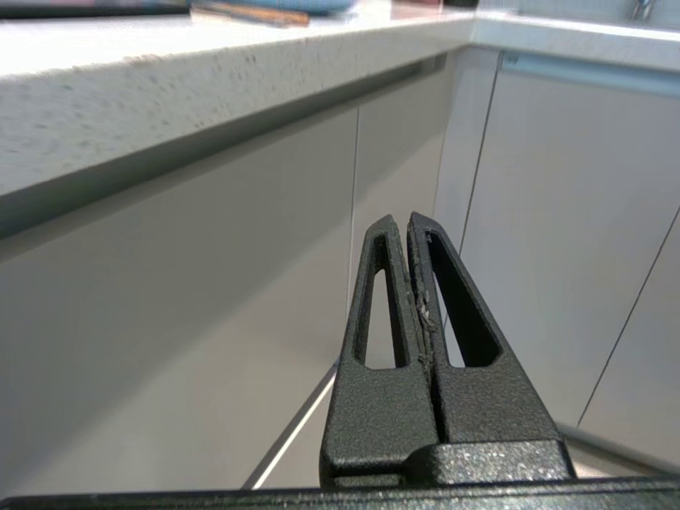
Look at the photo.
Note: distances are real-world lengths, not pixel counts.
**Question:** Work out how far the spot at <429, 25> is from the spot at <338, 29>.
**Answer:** 18.4cm

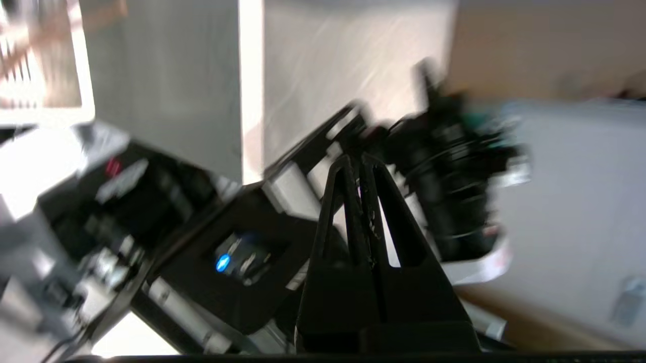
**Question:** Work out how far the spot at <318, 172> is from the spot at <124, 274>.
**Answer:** 49.9cm

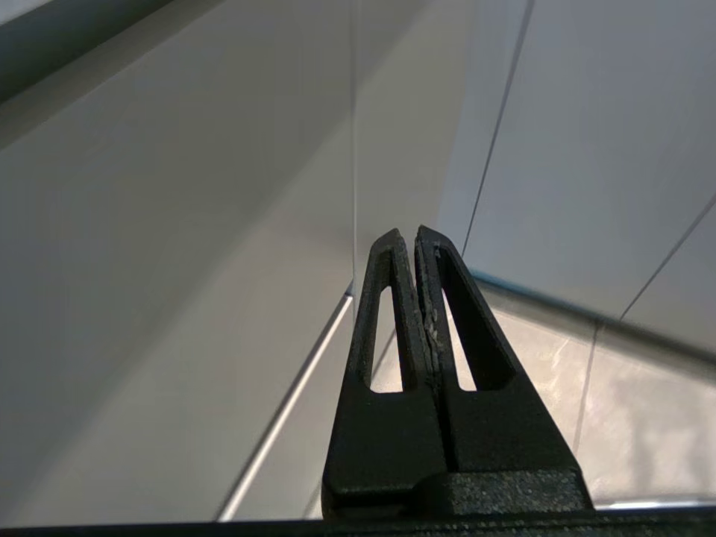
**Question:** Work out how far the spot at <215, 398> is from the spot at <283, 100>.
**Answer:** 19.3cm

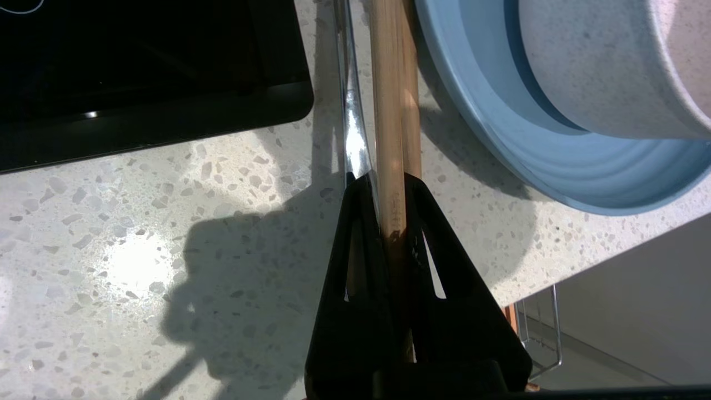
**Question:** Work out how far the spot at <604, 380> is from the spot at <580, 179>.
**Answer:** 65.0cm

